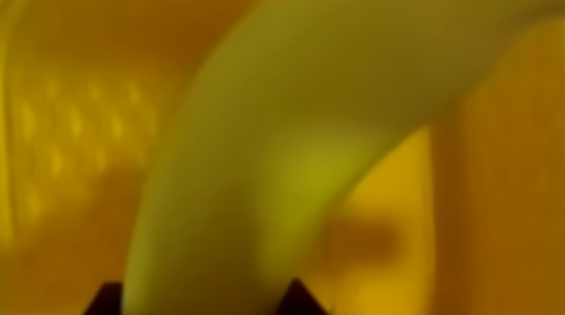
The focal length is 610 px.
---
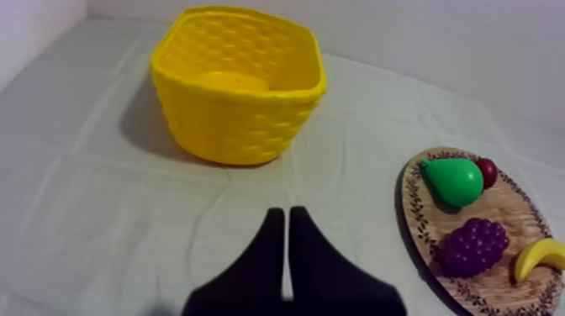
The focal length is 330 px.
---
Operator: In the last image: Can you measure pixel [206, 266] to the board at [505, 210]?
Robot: It's about 19 inches.
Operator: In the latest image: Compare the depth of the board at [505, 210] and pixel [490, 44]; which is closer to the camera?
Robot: It looks like the board at [505, 210] is nearer.
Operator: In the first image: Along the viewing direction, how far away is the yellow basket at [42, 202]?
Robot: Estimated at 9 inches.
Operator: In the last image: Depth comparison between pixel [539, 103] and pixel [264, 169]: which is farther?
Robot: Pixel [539, 103] is deeper.
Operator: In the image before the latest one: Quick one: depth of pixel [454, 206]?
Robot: The camera is 10 inches from pixel [454, 206].
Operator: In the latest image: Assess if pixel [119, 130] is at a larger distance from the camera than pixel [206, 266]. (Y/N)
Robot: Y
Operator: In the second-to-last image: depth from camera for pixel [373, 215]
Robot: The depth is 10 inches.
